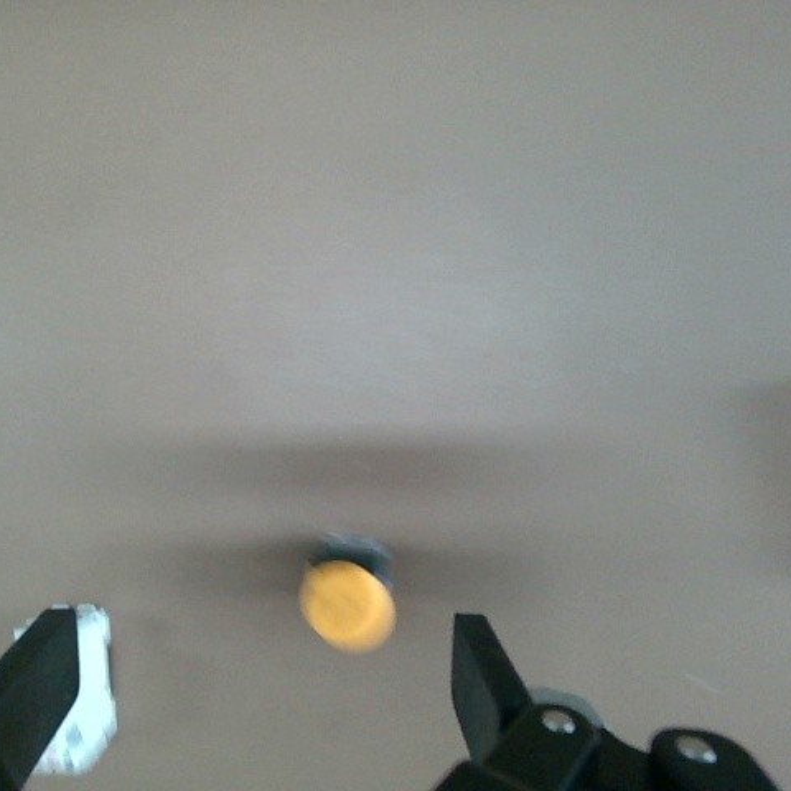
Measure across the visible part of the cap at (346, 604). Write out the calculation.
Real size ≈ 3.9 cm
Opposite edges: (328, 642), (365, 568)
Size in the image = √((365 - 328)² + (642 - 568)²) = 83 px
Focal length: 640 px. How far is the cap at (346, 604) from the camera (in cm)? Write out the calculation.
Depth = focal length · real size / size in the image = 640 · 3.9 / 83 = 30.1 cm
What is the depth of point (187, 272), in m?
0.39
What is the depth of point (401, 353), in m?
0.37
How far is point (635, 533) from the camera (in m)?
0.36
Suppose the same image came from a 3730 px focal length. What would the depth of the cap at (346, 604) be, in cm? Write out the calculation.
Depth = focal length · real size / size in the image = 3730 · 3.9 / 83 = 175.3 cm
